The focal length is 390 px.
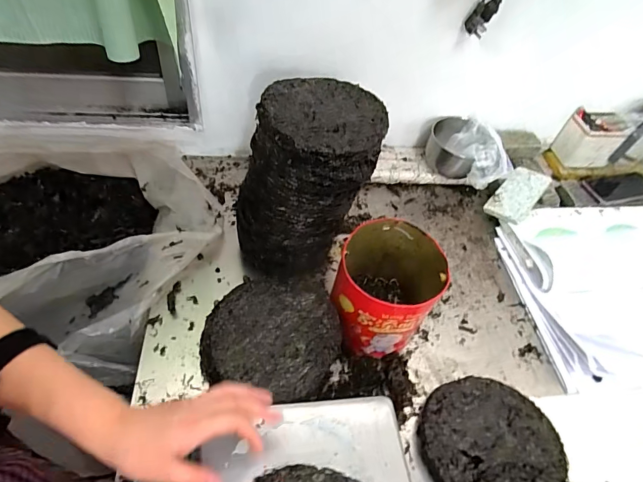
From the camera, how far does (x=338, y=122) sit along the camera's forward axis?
0.602 metres

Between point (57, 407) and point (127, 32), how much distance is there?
0.631 m

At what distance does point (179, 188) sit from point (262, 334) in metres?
0.452

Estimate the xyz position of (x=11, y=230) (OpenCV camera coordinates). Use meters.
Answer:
(-0.617, -0.021, 0.744)

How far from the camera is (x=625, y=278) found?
0.858m

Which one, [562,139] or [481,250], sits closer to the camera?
[481,250]

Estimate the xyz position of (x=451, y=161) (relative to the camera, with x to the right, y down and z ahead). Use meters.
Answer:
(0.298, -0.185, 0.929)

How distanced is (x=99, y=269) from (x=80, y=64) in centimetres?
46.3

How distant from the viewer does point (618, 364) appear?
72.1 centimetres

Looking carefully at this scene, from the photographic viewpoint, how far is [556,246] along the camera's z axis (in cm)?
86.4

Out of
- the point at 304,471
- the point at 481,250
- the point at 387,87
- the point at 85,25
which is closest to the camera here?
the point at 304,471

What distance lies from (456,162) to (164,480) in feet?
2.722

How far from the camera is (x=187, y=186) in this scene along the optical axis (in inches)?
34.76

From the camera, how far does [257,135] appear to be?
24.46 inches

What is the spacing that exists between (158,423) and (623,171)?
3.960ft

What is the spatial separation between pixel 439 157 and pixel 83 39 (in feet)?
2.628

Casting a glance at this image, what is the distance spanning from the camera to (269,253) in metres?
0.738

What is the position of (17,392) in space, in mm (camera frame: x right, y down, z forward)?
(-257, 128, 321)

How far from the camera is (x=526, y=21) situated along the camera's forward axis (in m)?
0.851

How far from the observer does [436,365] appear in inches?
28.32

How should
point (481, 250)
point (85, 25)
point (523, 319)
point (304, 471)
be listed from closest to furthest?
point (304, 471), point (85, 25), point (523, 319), point (481, 250)

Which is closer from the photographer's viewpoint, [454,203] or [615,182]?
[454,203]

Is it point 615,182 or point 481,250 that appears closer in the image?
point 481,250
